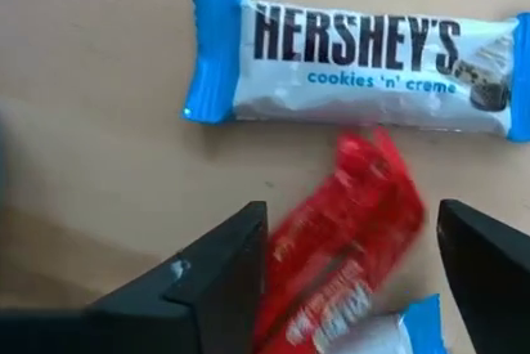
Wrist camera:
Determine whether the blue-and-white bar @ [368, 58] is within 8.7 cm of the end-effector fingertips.
[A] No [B] Yes
Answer:
B
how much do we translate the arm in the plane perpendicular to the gripper's axis to target the red bar @ [340, 243]
Answer:
Left 0.7 cm; down 0.3 cm.
camera to the red bar @ [340, 243] distance pls
[A] 18.2 cm [B] 10.5 cm [C] 54.4 cm [D] 31.5 cm
Answer:
B
